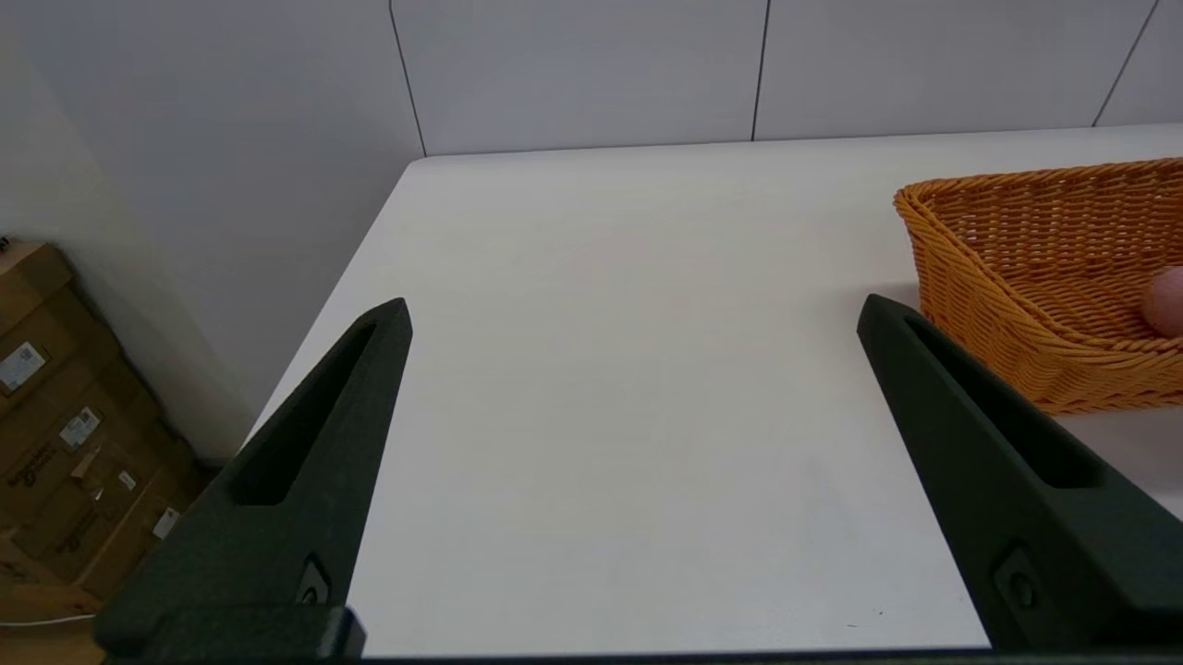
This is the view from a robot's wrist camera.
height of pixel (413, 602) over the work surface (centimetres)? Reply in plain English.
Its height is 0.0 centimeters.
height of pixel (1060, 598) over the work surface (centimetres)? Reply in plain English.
Its height is 22.1 centimeters.
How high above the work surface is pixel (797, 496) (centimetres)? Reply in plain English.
Its height is 0.0 centimeters.
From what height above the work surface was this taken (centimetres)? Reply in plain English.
It's 29.2 centimeters up.
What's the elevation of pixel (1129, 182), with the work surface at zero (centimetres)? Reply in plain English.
It's 8.2 centimeters up.
